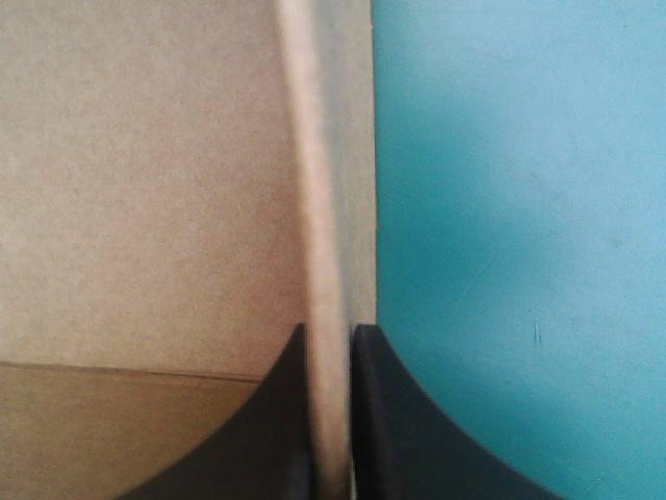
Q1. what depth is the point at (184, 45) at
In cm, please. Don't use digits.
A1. Seventeen centimetres.

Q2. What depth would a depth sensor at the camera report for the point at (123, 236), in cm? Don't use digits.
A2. Eighteen centimetres.

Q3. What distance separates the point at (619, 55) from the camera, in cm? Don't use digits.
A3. Fifteen centimetres.

